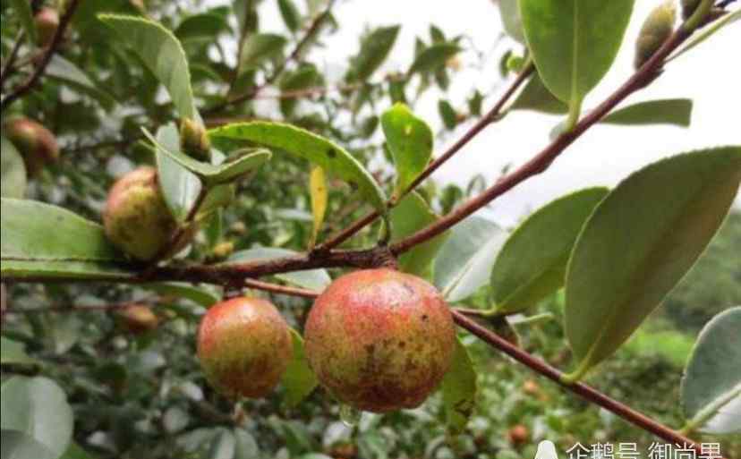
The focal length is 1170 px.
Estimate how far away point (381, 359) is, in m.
0.272
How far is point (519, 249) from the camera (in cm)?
33.6
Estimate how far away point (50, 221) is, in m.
0.339
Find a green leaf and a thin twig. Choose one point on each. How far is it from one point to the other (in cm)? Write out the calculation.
Green leaf: at (307, 151), depth ≈ 28.9 cm
Thin twig: at (435, 163), depth ≈ 30.1 cm
Difference across the image ≈ 3.2 cm
Depth difference = 30.1 - 28.9 = 1.2 cm
Total distance = √(difference across the image² + depth difference²) = √(3.2² + 1.2²) = 3.4 cm
